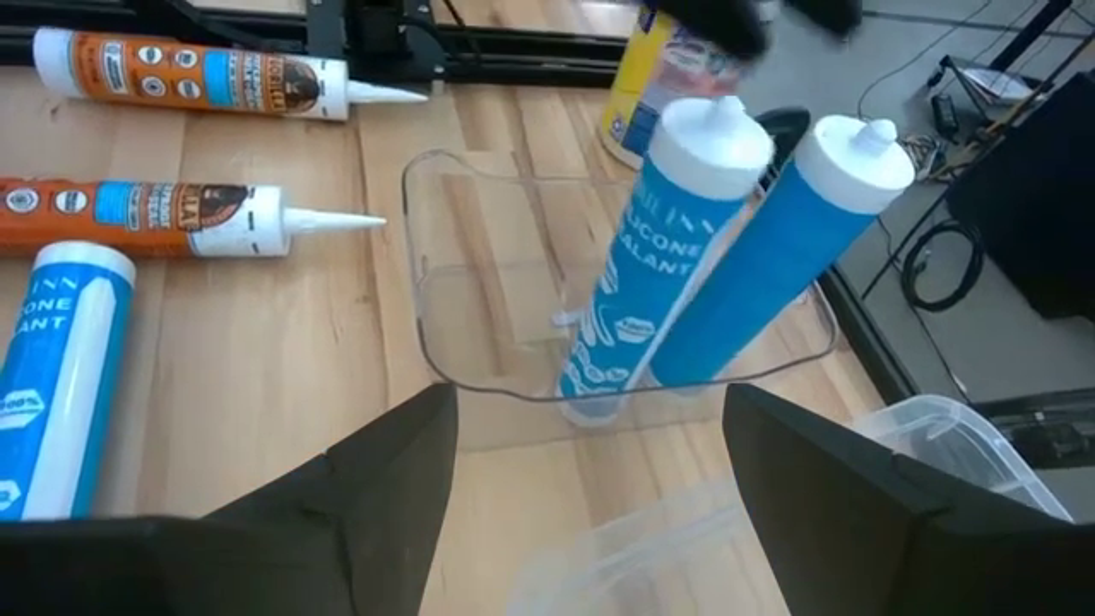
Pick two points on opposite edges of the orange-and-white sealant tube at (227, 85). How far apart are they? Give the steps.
Real size ≈ 4.8 cm
Opposite edges: (225, 111), (231, 49)
Apparent size = √((231 − 225)² + (111 − 49)²) = 62 px
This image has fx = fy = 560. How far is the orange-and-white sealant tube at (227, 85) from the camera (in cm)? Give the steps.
Distance = focal length × real size / apparent size = 560 × 4.8 / 62 = 43.4 cm
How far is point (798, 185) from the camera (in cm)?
25.3
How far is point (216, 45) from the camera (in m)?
0.476
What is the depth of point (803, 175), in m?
0.251
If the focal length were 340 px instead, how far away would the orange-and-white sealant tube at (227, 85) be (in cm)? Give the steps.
Distance = focal length × real size / apparent size = 340 × 4.8 / 62 = 26.3 cm
